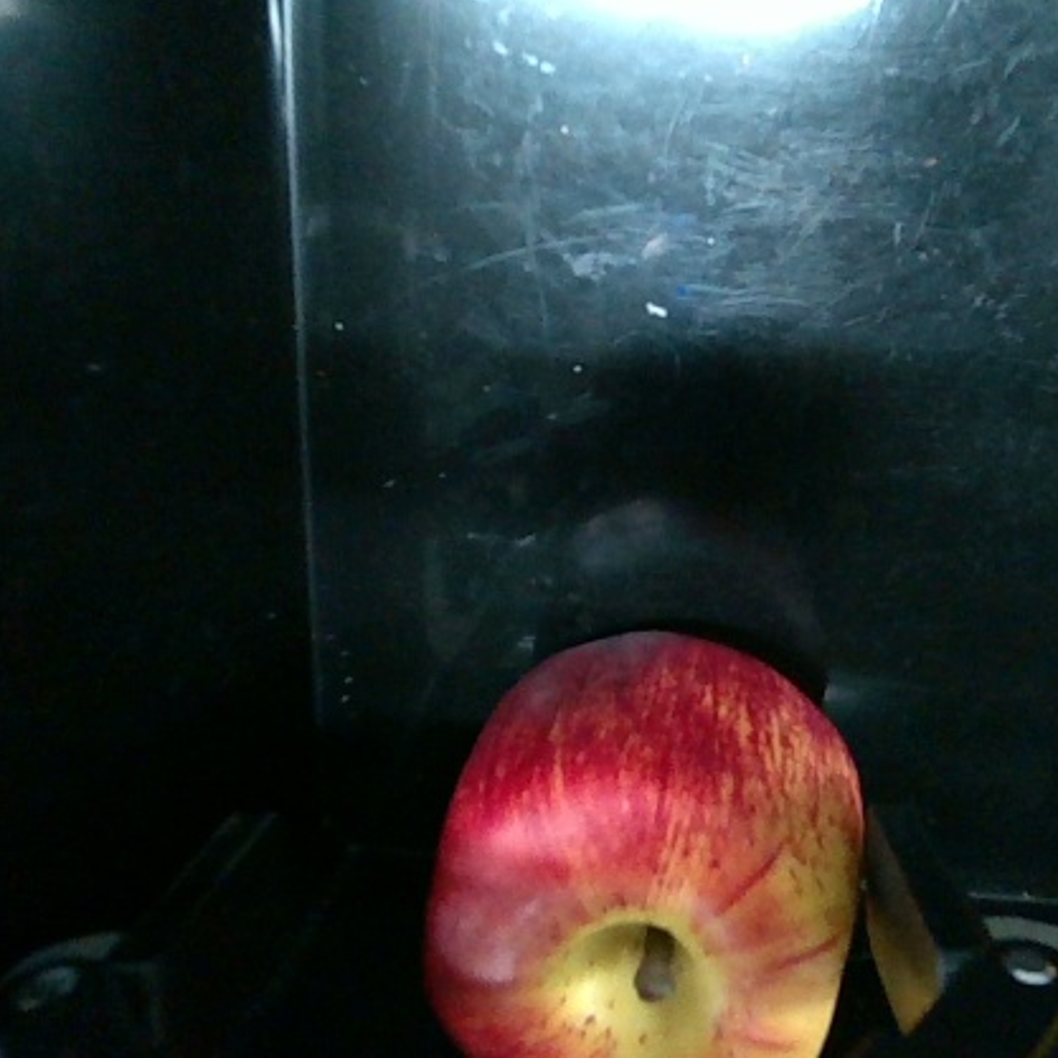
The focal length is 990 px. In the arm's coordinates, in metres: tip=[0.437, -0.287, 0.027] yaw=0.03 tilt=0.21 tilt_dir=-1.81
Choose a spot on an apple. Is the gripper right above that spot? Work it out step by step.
Apple: pixel (648, 853)
Where the gripper would land: (583, 831)
Gap right in the picture ≈ 0.013 m
Gap up in the picture ≈ 0.017 m, after correcting for the viewing angle (in raw pixels, the point is below the landing spot)
Picture right, in the arm's axes = (cos(yaw), sin(yaw)) = (cos(0.03), sin(0.03)) = (1.000, 0.030)
Picture up, in the arm's axes = (-sin(yaw), cos(yaw)) = (-0.030, 1.000)
Move = gap right × picture right + gap up × picture up = 0.013 × (1.000, 0.030) + 0.017 × (-0.030, 1.000) = (0.012, 0.017) m
New position = tip + move = (0.437, -0.287) + (0.012, 0.017) = (0.449, -0.270) m
Length of the move = √(0.012² + 0.017²) = 0.021 m
Lined up (within 0.02 m)? 0.021 ≥ 0.02, so no
